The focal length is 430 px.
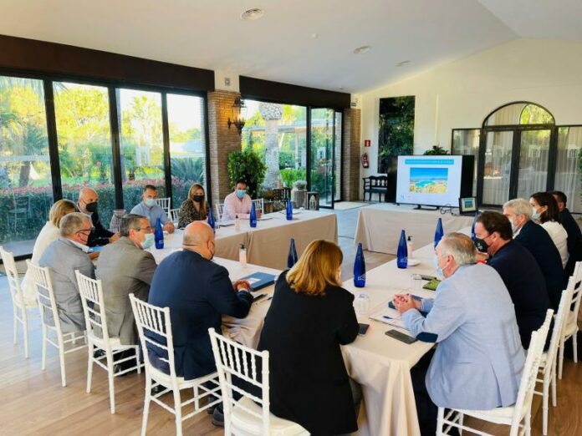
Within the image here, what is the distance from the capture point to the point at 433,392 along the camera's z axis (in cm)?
212

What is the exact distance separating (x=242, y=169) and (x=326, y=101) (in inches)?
163

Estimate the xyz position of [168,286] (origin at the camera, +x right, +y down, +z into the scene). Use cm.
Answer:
(-68, 38, 237)

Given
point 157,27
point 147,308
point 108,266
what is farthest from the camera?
point 157,27

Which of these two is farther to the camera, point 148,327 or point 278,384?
point 148,327

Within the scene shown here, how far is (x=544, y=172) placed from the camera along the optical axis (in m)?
10.4

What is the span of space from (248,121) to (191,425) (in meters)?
7.84

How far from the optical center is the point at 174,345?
7.87 ft

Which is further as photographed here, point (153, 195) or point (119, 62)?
point (119, 62)

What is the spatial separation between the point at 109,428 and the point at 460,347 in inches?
85.5

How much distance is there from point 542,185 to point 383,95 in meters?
4.80

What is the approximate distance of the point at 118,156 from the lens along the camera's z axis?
7160mm

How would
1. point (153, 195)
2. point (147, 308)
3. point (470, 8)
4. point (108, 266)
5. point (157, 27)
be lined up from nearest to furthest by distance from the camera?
point (147, 308) → point (108, 266) → point (153, 195) → point (157, 27) → point (470, 8)

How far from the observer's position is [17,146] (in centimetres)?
611

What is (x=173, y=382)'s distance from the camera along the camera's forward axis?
2.36m

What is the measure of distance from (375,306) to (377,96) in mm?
10878

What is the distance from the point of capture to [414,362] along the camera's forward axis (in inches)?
78.5

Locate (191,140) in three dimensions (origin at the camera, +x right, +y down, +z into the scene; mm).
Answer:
(-1929, -1506, 8336)

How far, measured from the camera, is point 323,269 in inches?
75.4

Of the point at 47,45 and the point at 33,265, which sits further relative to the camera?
the point at 47,45

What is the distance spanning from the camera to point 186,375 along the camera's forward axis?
2395 mm

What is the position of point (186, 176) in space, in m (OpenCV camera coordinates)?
(-2.01, -0.80, 8.28)

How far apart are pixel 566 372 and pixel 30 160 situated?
6919 mm
